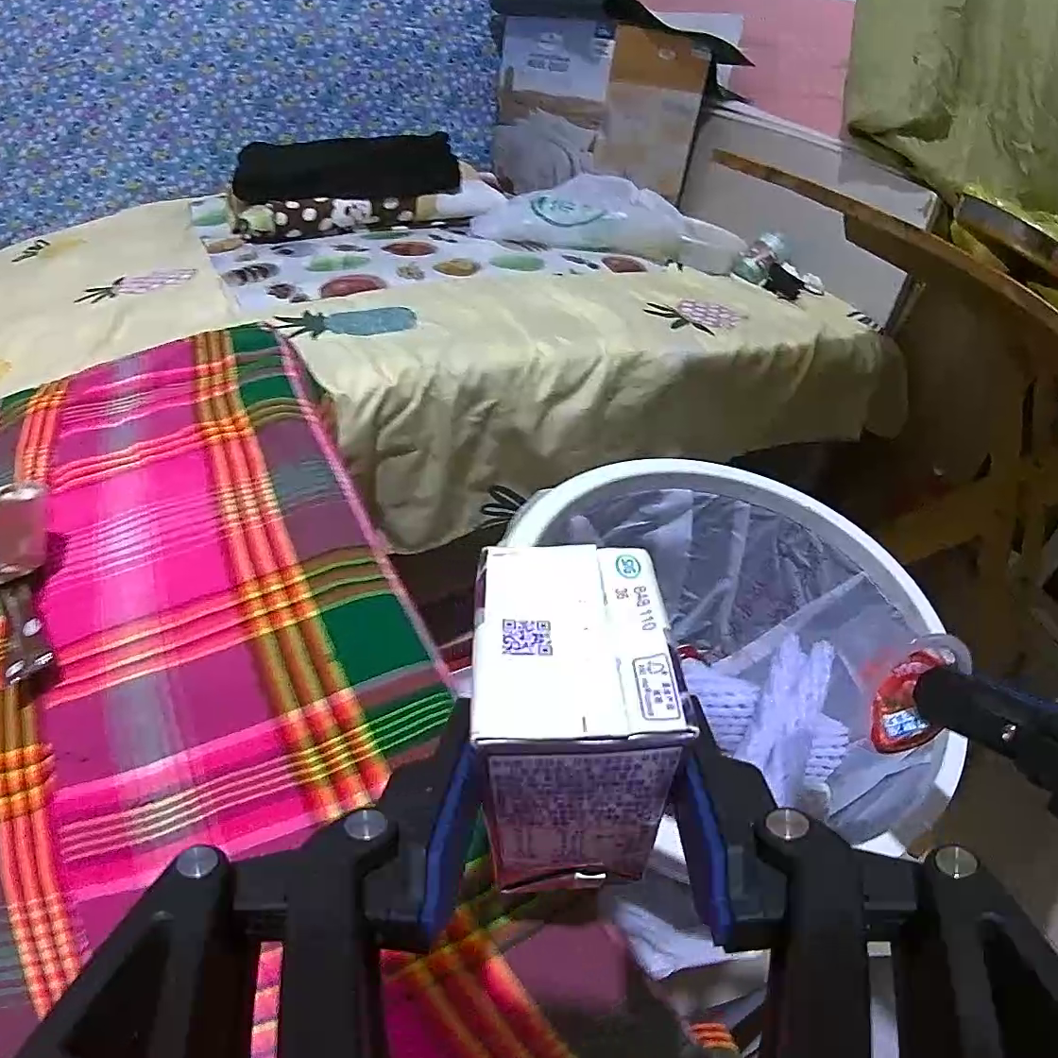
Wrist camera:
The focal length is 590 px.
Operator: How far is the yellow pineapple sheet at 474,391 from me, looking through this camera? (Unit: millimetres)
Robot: The yellow pineapple sheet at 474,391 lies at roughly 556 millimetres from the camera.
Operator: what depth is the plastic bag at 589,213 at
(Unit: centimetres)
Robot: The distance between the lens and the plastic bag at 589,213 is 90 centimetres.
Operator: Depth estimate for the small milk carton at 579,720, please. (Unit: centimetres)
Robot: The small milk carton at 579,720 appears at a camera distance of 9 centimetres.
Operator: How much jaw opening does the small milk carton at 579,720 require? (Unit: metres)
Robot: The width of the small milk carton at 579,720 is 0.04 metres.
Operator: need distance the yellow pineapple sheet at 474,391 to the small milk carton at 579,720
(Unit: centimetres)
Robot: Straight-line distance, the yellow pineapple sheet at 474,391 to the small milk carton at 579,720: 51 centimetres.
